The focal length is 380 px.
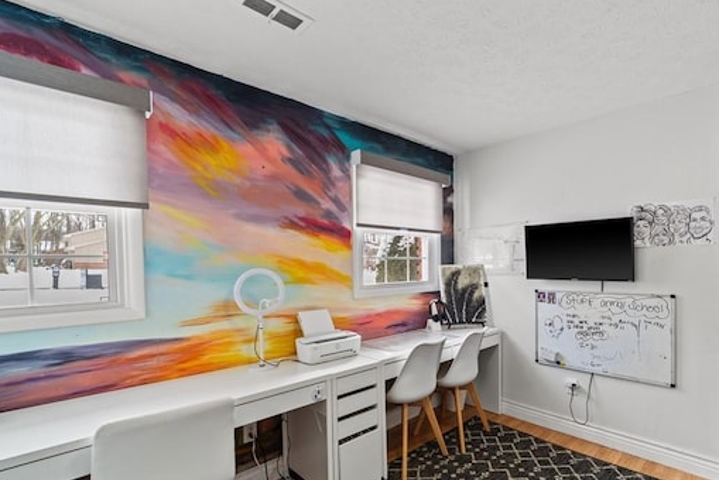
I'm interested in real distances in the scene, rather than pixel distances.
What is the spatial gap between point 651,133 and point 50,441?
3.43m

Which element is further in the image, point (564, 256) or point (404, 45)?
point (564, 256)

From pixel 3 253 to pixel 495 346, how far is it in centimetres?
314

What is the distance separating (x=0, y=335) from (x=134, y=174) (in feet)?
2.71

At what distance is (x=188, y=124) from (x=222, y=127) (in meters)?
0.18

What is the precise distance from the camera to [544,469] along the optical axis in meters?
2.23

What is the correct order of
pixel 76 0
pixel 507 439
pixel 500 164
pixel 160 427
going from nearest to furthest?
pixel 160 427 < pixel 76 0 < pixel 507 439 < pixel 500 164

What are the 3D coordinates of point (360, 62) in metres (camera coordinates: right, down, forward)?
(0.02, -0.94, 2.06)

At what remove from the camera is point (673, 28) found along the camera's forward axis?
1631mm

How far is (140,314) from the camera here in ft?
6.23

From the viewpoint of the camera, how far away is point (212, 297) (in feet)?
7.01

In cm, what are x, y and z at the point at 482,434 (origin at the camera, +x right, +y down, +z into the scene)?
(95, 148, 275)

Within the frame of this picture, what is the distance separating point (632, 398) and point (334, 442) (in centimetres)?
204

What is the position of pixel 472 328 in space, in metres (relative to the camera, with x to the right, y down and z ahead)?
(1.01, 0.79, 3.24)

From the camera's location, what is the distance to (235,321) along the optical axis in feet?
7.26

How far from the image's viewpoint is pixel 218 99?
2222 millimetres

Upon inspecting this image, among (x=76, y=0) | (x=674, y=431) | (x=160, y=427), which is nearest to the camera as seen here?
(x=160, y=427)

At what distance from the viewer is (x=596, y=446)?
8.12 feet

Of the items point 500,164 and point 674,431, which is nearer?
point 674,431

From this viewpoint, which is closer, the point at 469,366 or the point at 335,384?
the point at 335,384

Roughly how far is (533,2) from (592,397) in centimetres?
257

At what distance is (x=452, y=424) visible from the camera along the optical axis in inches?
117

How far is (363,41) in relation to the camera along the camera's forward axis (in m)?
1.86
